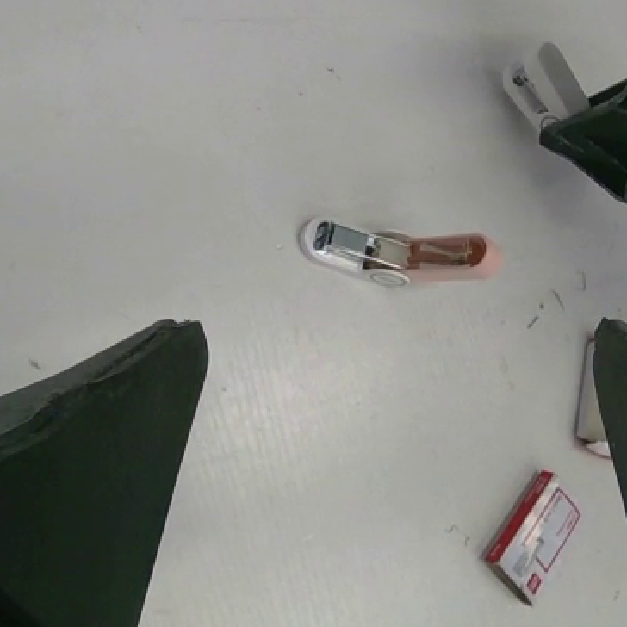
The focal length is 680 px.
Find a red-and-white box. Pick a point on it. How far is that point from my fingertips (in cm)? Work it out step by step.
Where the fingertips would meet: pixel (394, 331), depth ~ 14.9 cm
Red-and-white box: pixel (524, 553), depth ~ 39.1 cm
Ahead = object depth - fingertip depth = 39.1 - 14.9 = 24.2 cm
Right of the fingertips ~ 7.6 cm
Down from the fingertips ~ 15.9 cm
Total distance = sqrt(ahead**2 + right**2 + down**2) = sqrt(24.2**2 + 7.6**2 + 15.9**2) = 29.9 cm
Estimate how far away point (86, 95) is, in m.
0.350
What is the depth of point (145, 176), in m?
0.355
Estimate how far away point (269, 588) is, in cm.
33.7
